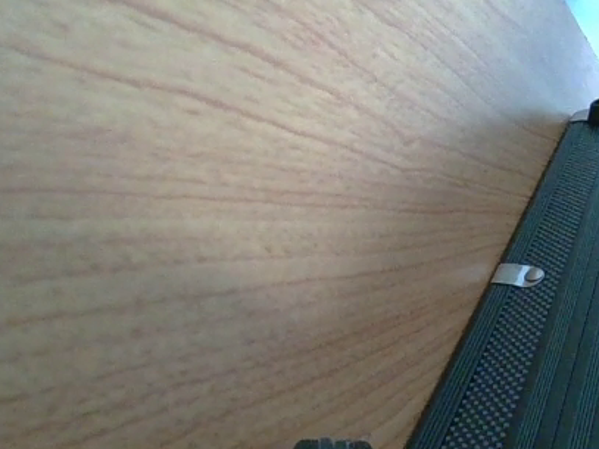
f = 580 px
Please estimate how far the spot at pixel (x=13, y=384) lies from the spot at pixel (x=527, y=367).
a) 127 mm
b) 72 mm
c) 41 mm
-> a
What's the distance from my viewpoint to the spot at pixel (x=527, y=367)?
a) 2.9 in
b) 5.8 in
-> b
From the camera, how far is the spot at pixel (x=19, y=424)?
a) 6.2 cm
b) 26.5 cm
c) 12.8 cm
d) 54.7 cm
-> a
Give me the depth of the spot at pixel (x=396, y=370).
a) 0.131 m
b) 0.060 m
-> a
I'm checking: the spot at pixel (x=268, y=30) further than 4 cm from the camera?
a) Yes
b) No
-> a
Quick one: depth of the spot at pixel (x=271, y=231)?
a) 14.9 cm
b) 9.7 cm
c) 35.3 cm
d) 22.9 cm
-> b
